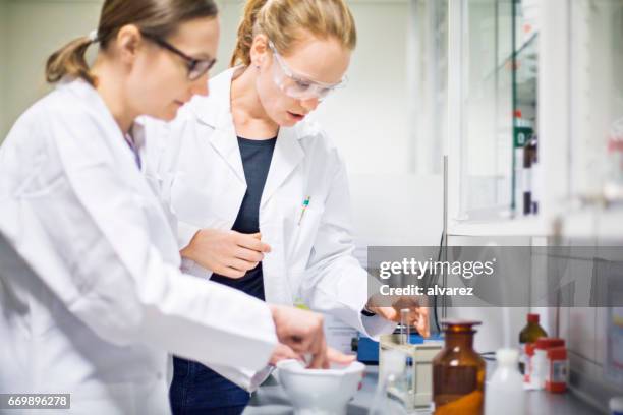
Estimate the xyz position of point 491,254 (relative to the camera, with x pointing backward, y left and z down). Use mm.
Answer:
(-1548, -442, 116)

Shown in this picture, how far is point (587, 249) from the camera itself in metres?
1.35

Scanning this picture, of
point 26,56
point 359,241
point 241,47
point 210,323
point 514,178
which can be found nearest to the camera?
point 210,323

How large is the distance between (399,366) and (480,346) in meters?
0.45

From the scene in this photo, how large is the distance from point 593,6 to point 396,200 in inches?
51.7

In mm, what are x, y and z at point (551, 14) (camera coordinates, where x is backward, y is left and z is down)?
(-882, -336, -271)

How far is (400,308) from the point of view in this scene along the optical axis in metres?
1.41

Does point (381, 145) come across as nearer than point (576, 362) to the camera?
No

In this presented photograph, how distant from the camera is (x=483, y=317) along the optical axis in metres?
1.55

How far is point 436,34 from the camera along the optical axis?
3.12 meters

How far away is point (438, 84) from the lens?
10.5 ft

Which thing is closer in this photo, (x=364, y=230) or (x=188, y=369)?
(x=188, y=369)

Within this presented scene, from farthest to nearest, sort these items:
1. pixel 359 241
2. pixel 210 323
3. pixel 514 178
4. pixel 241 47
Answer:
1. pixel 359 241
2. pixel 241 47
3. pixel 514 178
4. pixel 210 323

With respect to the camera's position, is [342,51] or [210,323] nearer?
[210,323]

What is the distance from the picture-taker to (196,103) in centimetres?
149

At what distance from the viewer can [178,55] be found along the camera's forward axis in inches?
37.1

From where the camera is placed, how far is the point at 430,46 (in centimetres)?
316

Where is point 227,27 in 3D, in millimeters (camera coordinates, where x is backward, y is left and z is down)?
(-3418, 456, -976)

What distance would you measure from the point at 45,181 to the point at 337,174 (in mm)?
846

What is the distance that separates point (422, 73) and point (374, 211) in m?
1.51

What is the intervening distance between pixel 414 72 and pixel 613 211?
109 inches

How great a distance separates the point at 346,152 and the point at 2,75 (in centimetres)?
193

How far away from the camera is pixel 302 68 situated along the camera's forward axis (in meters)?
1.28
